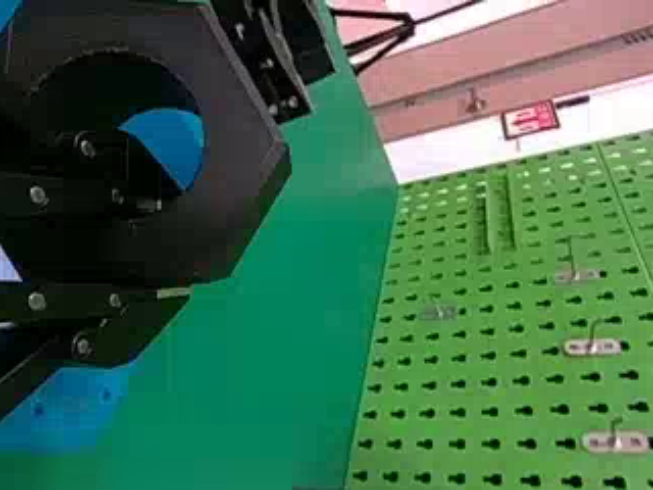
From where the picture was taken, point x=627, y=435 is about 21.3 inches away.
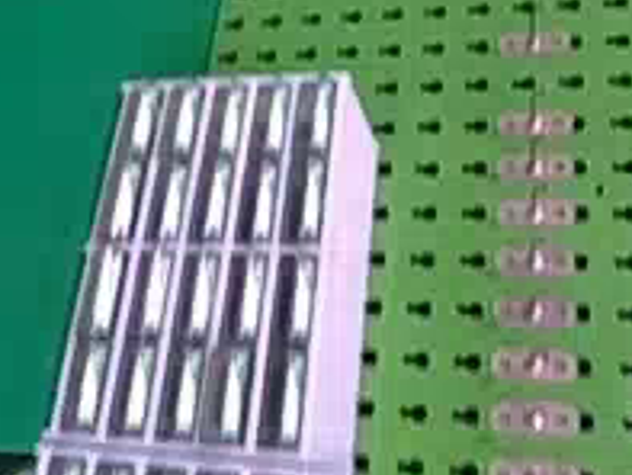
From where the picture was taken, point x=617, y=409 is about 23.5 inches away.
